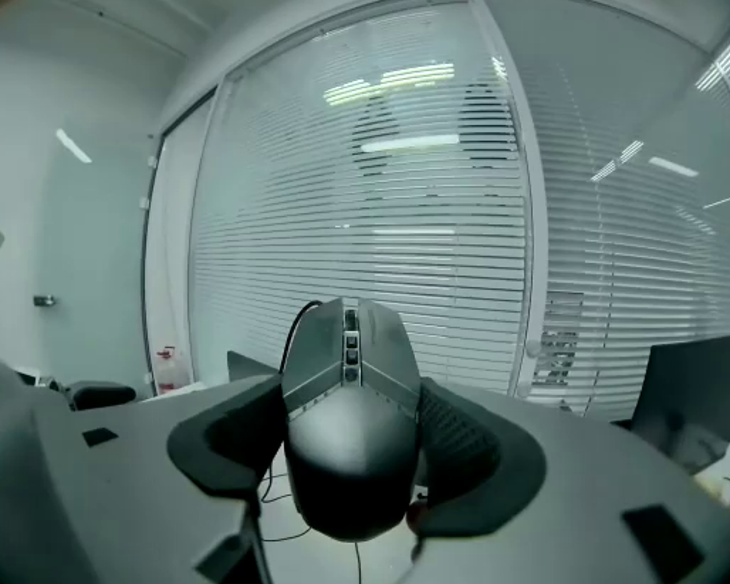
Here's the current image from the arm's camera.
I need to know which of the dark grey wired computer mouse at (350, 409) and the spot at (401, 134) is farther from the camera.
The spot at (401, 134) is deeper.
